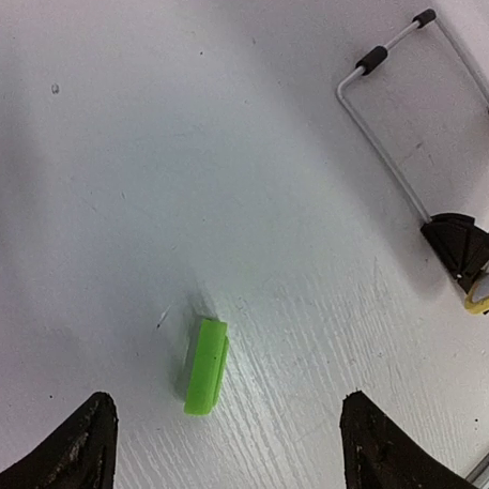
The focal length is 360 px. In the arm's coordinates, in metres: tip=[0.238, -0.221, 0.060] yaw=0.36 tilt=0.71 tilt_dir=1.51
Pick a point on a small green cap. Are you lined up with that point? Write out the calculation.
Small green cap: at (205, 365)
Where the gripper would land if lowered vertically: (192, 373)
Gap right in the picture ≈ 0.006 m
Gap up in the picture ≈ 0.004 m
Picture right, in the arm's axes = (cos(yaw), sin(yaw)) = (cos(0.36), sin(0.36)) = (0.936, 0.352)
Picture up, in the arm's axes = (-sin(yaw), cos(yaw)) = (-0.352, 0.936)
Move = gap right × picture right + gap up × picture up = 0.006 × (0.936, 0.352) + 0.004 × (-0.352, 0.936) = (0.004, 0.006) m
Goal = tip + move = (0.238, -0.221) + (0.004, 0.006) = (0.242, -0.215) m
Distance to move = √(0.004² + 0.006²) = 0.007 m
Lined up (within 0.02 m)? 0.007 < 0.02, so yes
